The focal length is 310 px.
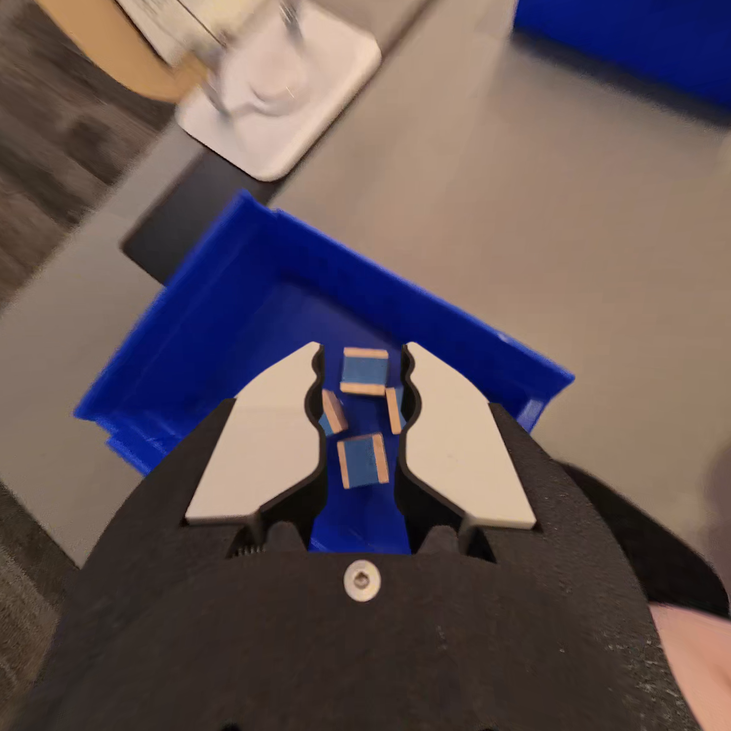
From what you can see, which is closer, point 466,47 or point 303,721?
point 303,721

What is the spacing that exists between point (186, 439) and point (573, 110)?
47.8 centimetres

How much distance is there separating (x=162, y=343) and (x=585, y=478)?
376 millimetres

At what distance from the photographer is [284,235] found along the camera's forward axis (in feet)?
0.86

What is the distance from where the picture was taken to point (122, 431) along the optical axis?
0.759 feet

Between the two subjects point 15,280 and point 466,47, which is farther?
point 15,280

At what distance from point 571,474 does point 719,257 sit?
257 millimetres

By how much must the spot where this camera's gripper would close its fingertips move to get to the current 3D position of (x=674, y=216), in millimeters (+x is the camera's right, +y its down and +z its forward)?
(309, -140, 161)

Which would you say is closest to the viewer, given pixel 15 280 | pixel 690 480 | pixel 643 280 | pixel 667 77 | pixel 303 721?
pixel 303 721

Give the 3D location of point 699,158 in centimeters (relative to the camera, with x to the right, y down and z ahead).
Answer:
(34.0, -21.1, 31.2)

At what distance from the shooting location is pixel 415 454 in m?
0.08

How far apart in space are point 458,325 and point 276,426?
17.1cm

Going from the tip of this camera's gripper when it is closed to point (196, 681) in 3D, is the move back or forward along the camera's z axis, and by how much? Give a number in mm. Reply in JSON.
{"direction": "back", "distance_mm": 105}

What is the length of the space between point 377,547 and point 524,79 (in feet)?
1.72

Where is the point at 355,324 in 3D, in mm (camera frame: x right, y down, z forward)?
(-10, -43, 319)

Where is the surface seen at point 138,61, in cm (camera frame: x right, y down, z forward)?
(-15.5, -20.8, 21.0)

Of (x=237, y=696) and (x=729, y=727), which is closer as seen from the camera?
(x=237, y=696)

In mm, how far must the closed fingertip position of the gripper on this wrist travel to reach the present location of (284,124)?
367

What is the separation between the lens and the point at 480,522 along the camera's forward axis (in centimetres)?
6.2

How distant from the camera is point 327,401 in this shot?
0.27 m

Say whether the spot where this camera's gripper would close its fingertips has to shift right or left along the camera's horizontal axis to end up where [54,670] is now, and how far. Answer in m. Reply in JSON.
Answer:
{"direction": "left", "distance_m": 0.042}

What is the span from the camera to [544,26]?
0.34 meters

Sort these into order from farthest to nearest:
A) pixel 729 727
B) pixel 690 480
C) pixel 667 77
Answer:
pixel 667 77, pixel 690 480, pixel 729 727

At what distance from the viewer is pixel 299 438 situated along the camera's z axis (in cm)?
8.0

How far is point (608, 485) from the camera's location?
274 mm

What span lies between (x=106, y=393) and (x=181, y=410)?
80 millimetres

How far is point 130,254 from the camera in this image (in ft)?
1.18
